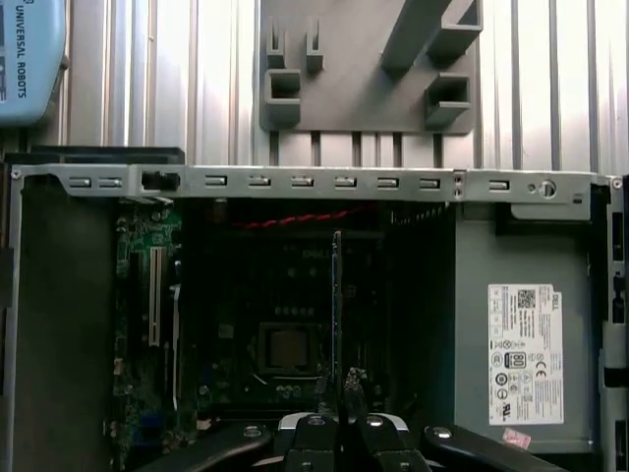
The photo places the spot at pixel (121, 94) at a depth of 36.7 centimetres.
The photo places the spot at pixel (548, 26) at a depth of 38.5 centimetres.
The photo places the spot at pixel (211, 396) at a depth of 34.8 centimetres.
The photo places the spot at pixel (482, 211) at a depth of 21.7 centimetres.
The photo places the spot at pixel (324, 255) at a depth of 35.8 centimetres.
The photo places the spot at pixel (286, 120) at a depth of 36.1 centimetres.
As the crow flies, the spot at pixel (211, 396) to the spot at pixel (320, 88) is 30.2 centimetres.
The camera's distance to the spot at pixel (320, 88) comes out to 36.9 centimetres.
